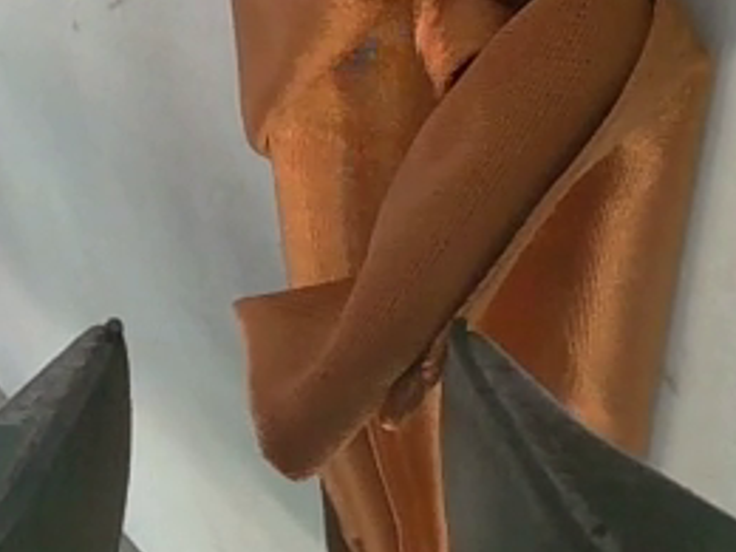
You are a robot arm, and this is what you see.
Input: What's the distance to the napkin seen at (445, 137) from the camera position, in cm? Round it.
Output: About 16 centimetres.
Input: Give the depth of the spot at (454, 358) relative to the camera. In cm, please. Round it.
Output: 14 centimetres, roughly.
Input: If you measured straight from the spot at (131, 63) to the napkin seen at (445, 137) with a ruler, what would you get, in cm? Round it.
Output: My estimate is 17 centimetres.
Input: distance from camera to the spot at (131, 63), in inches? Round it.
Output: The camera is 12 inches from the spot at (131, 63).
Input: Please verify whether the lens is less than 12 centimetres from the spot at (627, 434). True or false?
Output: False
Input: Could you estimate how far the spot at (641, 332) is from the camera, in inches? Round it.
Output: Roughly 7 inches.
